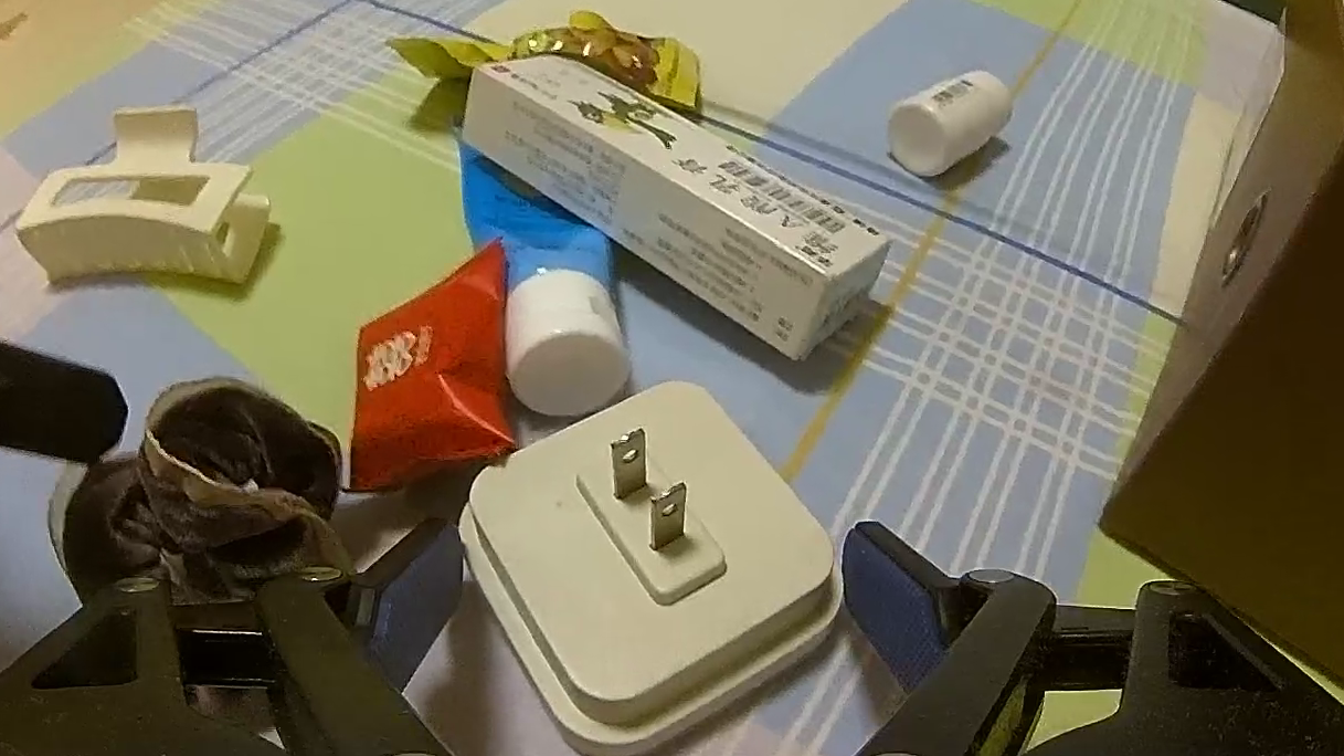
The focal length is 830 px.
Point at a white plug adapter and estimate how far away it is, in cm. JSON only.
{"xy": [590, 568], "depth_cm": 13.0}
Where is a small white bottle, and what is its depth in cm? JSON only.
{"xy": [949, 119], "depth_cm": 25.3}
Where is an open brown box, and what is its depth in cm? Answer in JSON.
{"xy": [1320, 370], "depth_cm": 11.8}
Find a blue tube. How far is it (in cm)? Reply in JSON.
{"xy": [544, 281], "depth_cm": 19.4}
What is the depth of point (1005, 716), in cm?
7.0
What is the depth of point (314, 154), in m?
0.275
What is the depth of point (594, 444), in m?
0.145
